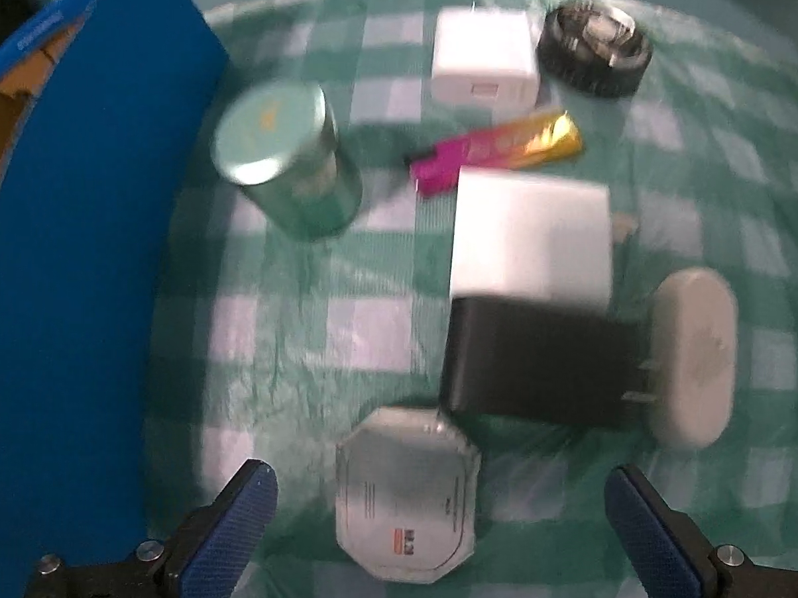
How much is the width of the octagonal tin?
Best guess: 5.1 centimetres.
Give me the range from the camera to the octagonal tin.
It's 13.6 centimetres away.
Quick check: how far is the grey case at x=698, y=356 from the octagonal tin at x=407, y=494?
About 11.8 centimetres.
